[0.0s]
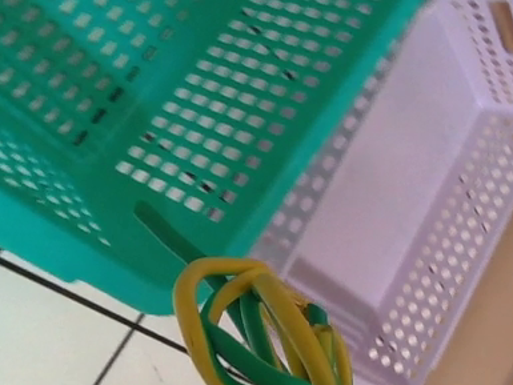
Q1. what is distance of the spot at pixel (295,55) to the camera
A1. 29 cm.

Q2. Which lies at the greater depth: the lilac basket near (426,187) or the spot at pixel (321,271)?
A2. The lilac basket near (426,187).

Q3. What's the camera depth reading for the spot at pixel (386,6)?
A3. 28 cm.

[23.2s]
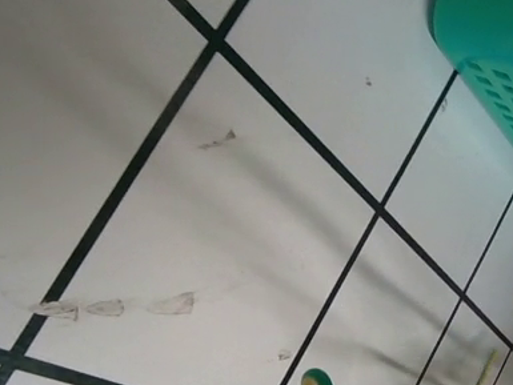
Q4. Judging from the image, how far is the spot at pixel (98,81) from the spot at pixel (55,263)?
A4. 5 cm.

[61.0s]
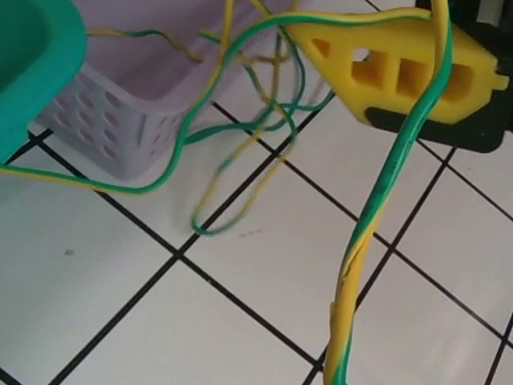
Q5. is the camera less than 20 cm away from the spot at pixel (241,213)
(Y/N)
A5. N.

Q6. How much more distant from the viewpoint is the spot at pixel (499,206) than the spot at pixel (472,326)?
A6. 7 cm.

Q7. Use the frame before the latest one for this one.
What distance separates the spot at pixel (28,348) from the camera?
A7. 14 cm.

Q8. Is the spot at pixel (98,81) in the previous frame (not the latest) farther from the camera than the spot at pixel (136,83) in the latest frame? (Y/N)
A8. N.

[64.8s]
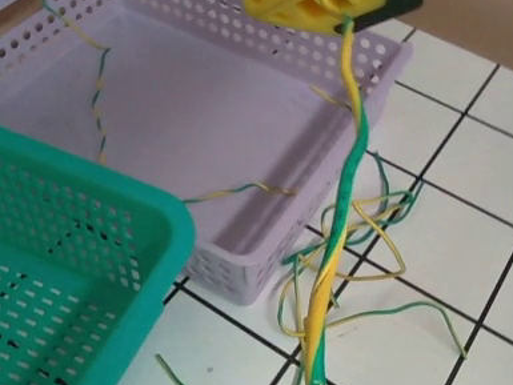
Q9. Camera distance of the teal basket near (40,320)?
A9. 38 cm.

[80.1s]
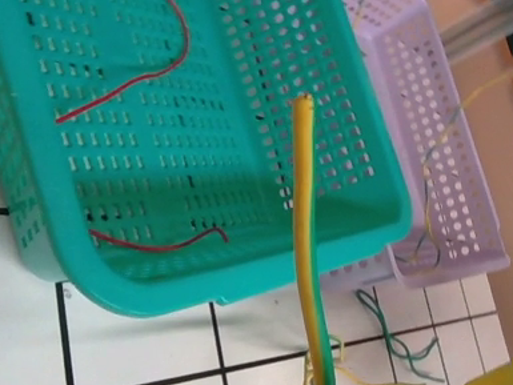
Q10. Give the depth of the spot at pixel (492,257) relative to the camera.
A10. 54 cm.

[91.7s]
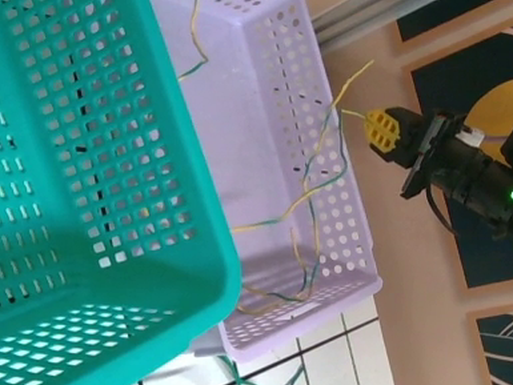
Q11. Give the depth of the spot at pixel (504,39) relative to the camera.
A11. 65 cm.

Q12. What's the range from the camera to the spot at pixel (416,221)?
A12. 71 cm.

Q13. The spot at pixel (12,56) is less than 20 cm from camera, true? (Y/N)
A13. N.

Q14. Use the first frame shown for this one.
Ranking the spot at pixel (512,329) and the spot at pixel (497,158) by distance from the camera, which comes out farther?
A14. The spot at pixel (512,329).

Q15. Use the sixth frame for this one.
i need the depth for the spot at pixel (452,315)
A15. 68 cm.

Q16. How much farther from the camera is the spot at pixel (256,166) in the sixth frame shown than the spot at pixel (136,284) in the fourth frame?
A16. 19 cm.

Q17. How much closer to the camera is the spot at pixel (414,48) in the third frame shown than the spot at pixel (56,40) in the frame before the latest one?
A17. 20 cm.

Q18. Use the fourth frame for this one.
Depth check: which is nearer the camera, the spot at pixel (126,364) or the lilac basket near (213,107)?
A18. The spot at pixel (126,364).

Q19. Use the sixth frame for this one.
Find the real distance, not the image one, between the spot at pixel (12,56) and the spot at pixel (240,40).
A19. 28 cm.

